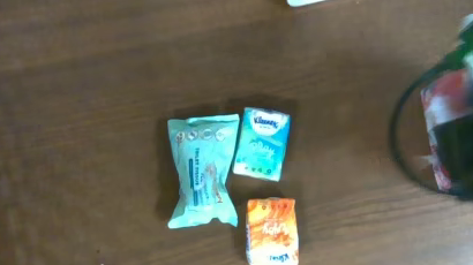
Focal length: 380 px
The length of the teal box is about 7 centimetres.
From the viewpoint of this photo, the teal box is 41 centimetres away.
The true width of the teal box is 5 centimetres.
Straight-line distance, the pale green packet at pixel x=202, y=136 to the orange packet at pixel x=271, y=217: 11 centimetres.
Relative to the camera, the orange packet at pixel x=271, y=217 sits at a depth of 41 centimetres.
